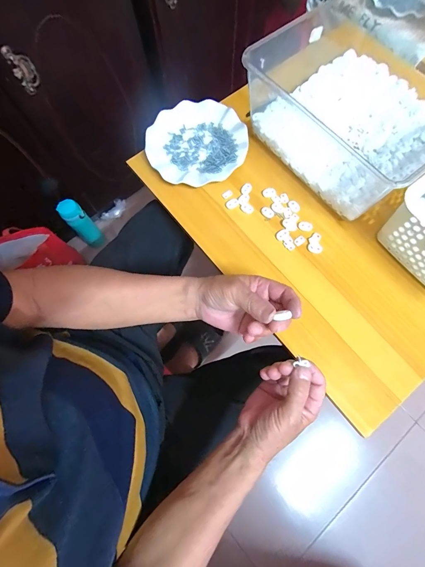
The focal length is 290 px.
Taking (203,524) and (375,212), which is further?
(375,212)

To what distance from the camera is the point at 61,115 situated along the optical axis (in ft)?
2.34

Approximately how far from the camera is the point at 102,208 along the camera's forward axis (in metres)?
1.02

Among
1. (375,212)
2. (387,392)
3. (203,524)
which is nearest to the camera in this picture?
(203,524)

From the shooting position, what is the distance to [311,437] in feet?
3.07

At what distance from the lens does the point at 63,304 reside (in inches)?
14.26

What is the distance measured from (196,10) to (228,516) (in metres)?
0.97

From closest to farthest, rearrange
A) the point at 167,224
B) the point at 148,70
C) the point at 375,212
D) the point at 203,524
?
the point at 203,524 < the point at 375,212 < the point at 167,224 < the point at 148,70

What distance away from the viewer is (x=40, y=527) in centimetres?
20.3

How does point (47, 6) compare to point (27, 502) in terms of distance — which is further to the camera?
point (47, 6)

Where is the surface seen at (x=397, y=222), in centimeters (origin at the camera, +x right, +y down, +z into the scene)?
(27.1, -8.9, 41.9)

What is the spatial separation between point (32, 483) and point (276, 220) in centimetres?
45.4

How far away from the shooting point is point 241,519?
0.86 meters

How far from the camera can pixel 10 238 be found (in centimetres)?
79.3

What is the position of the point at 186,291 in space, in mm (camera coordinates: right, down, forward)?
(-34, 10, 377)

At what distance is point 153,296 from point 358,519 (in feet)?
3.43

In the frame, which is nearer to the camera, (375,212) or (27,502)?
(27,502)

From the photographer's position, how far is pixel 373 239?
484 millimetres

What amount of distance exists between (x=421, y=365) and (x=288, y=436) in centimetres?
24.4

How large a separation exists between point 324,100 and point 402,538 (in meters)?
1.16

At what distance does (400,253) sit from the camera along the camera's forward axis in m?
0.44

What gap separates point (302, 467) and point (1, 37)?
4.185 feet

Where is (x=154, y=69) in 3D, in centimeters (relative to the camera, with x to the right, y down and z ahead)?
(-15.3, -56.2, 75.2)
